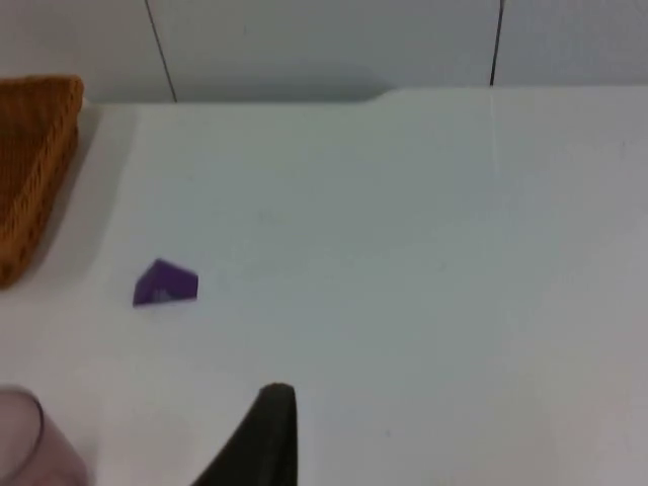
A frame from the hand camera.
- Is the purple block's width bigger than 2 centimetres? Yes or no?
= Yes
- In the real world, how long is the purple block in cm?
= 5.7
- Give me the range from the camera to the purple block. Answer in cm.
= 55.5
